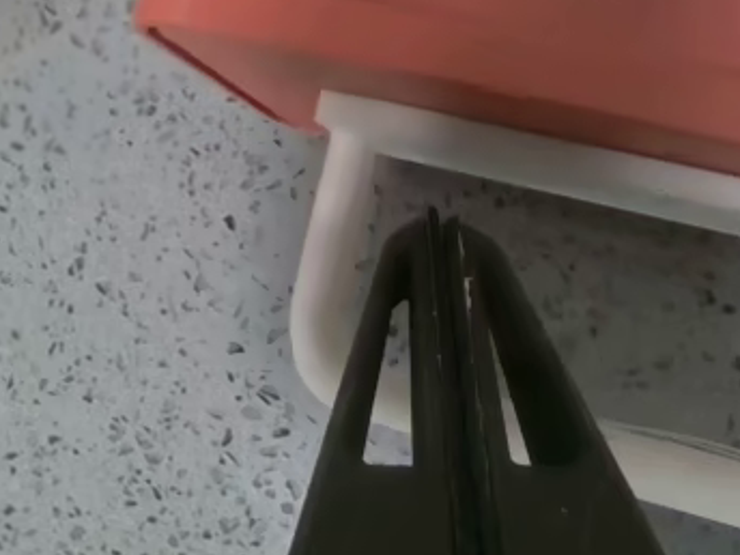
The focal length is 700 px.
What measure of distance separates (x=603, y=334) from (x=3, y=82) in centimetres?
16.6

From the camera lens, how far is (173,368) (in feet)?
0.582

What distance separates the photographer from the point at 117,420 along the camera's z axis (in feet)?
0.591

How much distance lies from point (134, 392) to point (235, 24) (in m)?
0.116

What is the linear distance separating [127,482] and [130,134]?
0.089m

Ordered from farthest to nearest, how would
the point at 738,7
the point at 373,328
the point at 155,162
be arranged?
1. the point at 155,162
2. the point at 373,328
3. the point at 738,7

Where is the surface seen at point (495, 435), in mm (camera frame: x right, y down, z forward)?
(16, 19, 86)

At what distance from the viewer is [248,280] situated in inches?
6.85

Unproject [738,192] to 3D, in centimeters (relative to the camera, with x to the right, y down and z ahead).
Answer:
(5.2, -1.2, 9.7)

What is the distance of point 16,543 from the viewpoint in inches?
7.29

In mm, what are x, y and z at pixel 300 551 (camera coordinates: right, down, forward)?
(-7, 29, 73)

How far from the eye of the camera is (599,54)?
0.274ft

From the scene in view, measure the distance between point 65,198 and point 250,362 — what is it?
6.5 centimetres

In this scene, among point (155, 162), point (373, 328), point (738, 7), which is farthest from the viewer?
point (155, 162)

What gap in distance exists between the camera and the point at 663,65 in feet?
0.270

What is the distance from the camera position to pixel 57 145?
0.184 meters

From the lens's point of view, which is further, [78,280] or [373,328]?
[78,280]

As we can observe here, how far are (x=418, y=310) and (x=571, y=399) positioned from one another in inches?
1.05

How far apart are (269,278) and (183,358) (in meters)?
0.030

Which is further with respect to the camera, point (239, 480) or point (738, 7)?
point (239, 480)

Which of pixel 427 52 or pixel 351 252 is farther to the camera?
pixel 351 252

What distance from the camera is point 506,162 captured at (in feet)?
0.358

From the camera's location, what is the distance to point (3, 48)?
186 millimetres
